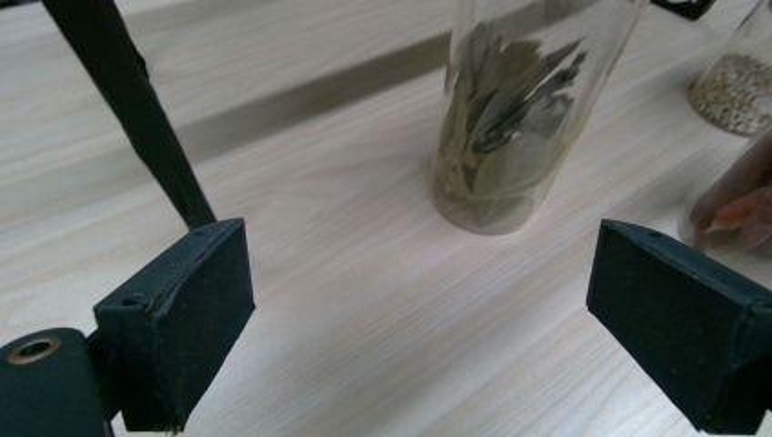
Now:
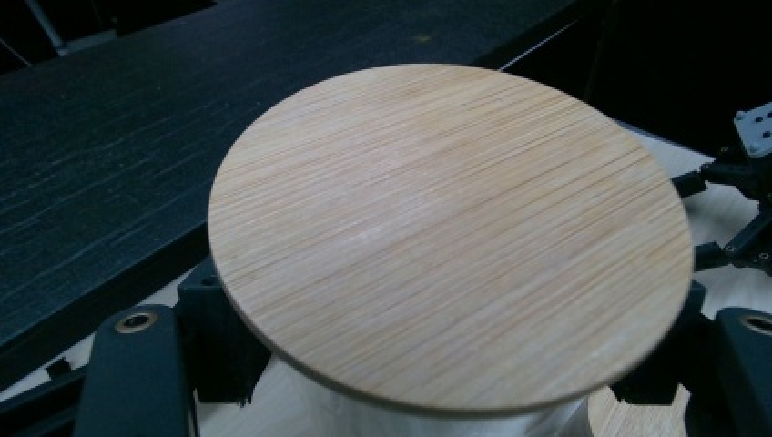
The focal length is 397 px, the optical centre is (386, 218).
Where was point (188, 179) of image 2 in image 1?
out of view
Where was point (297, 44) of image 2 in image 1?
out of view
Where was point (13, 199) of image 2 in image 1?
out of view
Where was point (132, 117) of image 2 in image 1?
out of view
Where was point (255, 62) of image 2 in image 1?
out of view
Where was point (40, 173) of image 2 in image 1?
out of view
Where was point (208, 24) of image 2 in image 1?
out of view
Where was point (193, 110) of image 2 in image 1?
out of view
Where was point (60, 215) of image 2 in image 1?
out of view
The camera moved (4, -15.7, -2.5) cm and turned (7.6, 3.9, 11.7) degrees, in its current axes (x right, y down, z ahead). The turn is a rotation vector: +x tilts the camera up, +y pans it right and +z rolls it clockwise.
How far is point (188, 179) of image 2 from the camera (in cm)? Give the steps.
In image 1: out of view, so can't triangulate
Depth ≈ 14.3 cm
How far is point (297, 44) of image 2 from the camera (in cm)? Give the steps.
In image 1: out of view, so can't triangulate
Depth ≈ 22.3 cm
